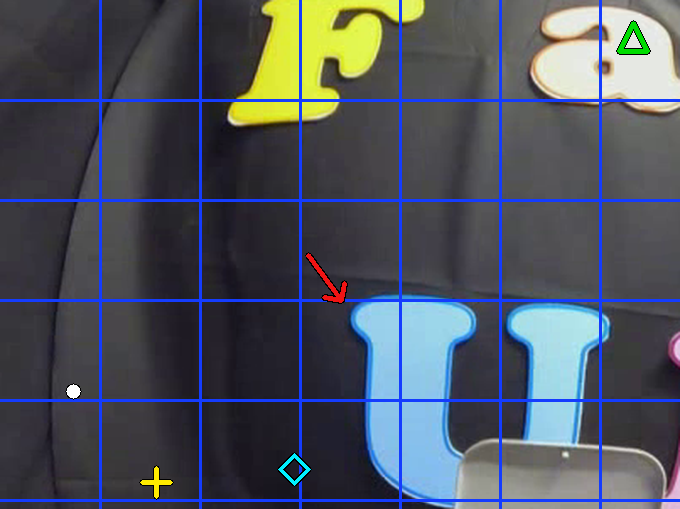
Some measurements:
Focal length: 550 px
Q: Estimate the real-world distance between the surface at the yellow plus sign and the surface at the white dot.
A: About 20.5 cm
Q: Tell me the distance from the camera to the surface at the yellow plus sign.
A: About 74.5 cm
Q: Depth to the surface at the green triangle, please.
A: About 70.9 cm
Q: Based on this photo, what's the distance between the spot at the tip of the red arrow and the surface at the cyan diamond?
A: About 28.8 cm
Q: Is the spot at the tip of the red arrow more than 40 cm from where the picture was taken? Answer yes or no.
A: Yes
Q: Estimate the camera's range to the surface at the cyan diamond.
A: About 73.1 cm
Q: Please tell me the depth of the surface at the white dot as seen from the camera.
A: About 72.9 cm
